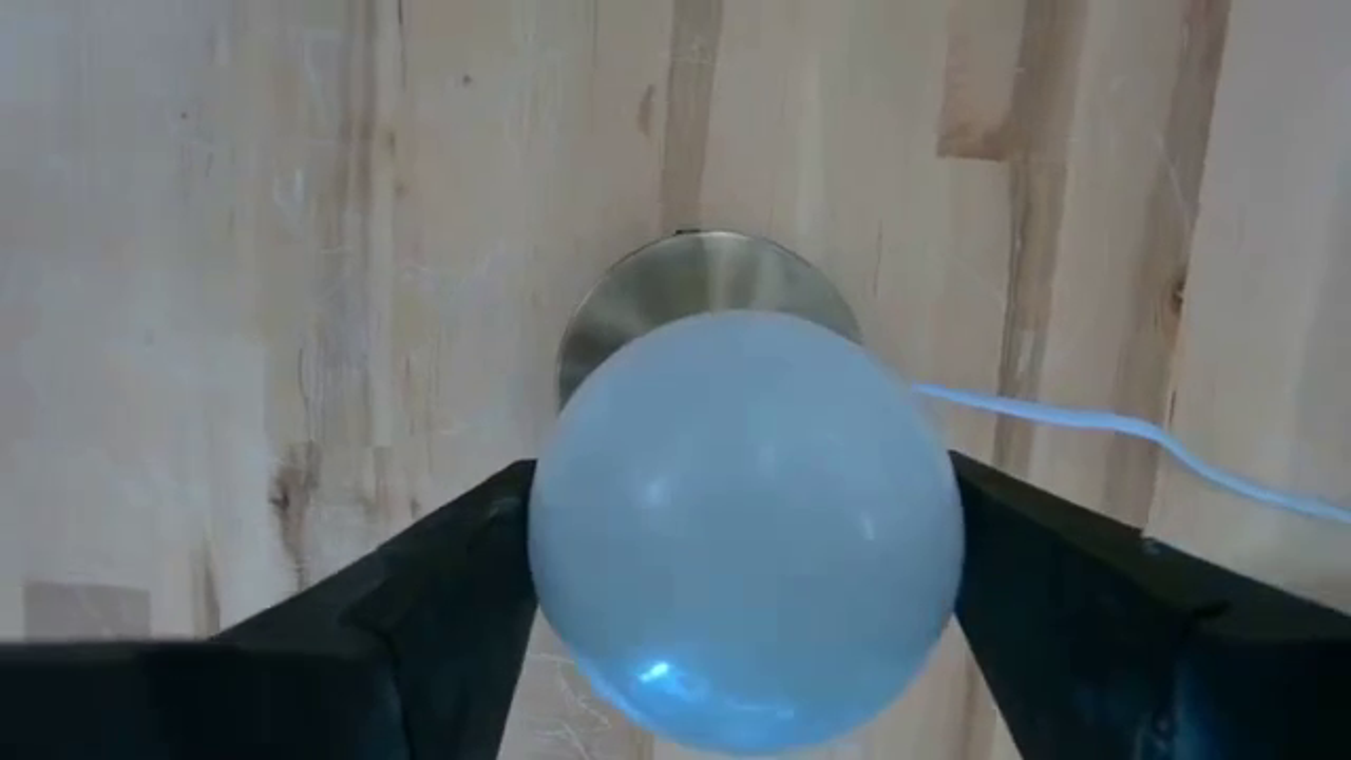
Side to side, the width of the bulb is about 2.2in.
